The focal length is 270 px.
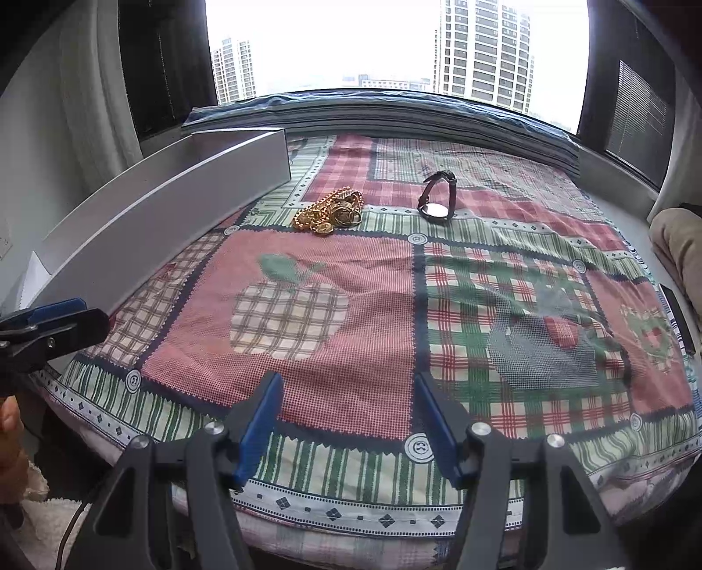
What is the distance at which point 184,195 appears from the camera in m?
0.282

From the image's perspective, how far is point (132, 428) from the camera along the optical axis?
0.524ft

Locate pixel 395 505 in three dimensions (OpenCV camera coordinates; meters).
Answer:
(0.030, 0.127, 0.131)

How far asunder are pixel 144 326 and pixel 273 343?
0.158 m

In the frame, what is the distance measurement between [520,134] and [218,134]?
2.366ft

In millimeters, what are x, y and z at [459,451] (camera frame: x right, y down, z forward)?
(33, 44, 67)

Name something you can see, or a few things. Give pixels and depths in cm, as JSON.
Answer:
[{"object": "cloth", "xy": [377, 307], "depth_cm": 23.9}, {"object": "black wristwatch", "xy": [436, 197], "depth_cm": 37.7}, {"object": "white box", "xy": [145, 206], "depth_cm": 23.9}]

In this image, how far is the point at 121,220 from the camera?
21.8cm

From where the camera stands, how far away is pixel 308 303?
24.9cm

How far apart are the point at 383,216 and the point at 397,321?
6.73 inches

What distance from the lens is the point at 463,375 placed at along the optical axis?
19.3cm

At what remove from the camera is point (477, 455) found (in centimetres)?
6.5

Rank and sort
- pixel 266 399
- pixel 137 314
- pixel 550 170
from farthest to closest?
pixel 550 170 → pixel 137 314 → pixel 266 399

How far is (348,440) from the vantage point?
0.165 m

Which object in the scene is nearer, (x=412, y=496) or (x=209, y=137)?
(x=412, y=496)

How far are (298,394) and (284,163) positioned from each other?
0.380 meters

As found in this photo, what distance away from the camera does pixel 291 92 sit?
633 millimetres

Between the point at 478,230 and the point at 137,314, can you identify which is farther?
the point at 478,230
